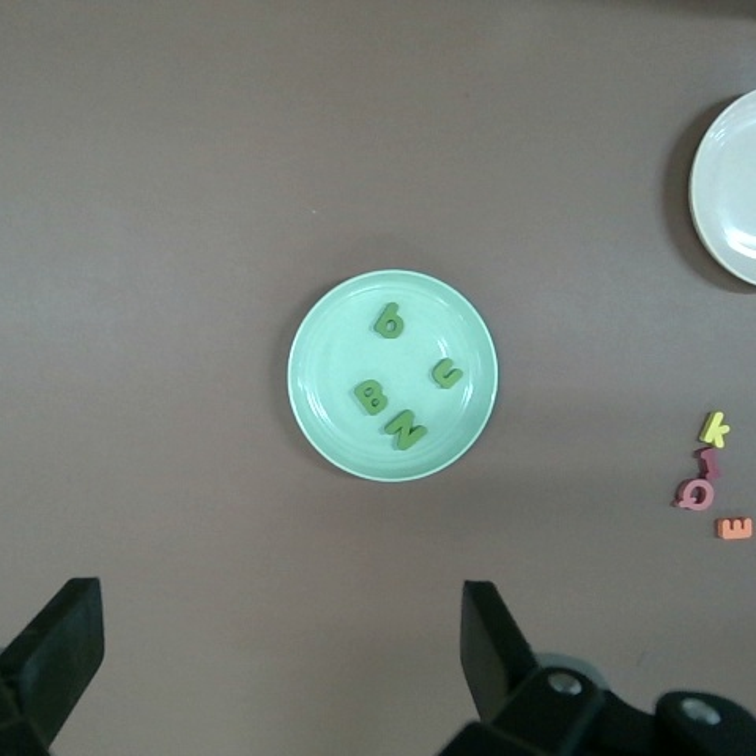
| the green letters @ (374,399) height off gripper centerline, wrist view | Up 0.01 m. |
| the green letters @ (374,399) side-to-side offset | Right 0.06 m. |
